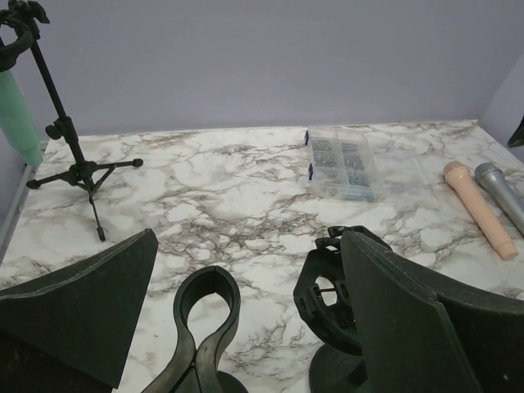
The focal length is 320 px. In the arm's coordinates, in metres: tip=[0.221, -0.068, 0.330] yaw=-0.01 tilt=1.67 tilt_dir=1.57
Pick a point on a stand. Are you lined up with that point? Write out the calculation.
Stand: at (22, 12)
Where the gripper would land if lowered straight down: (240, 329)
Error right in the picture ≈ -0.263 m
Error up in the picture ≈ 0.307 m
Picture right, in the arm's axes = (cos(yaw), sin(yaw)) = (cos(-0.01), sin(-0.01)) = (1.000, -0.010)
Picture up, in the arm's axes = (-sin(yaw), cos(yaw)) = (0.010, 1.000)
Move = error right × picture right + error up × picture up = -0.263 × (1.000, -0.010) + 0.307 × (0.010, 1.000) = (-0.260, 0.310) m
Target = tip + move = (0.221, -0.068) + (-0.260, 0.310) = (-0.039, 0.242) m
Length of the move = √((-0.260)² + 0.310²) = 0.405 m
Lined up (within 0.02 m)? 0.405 ≥ 0.02, so no
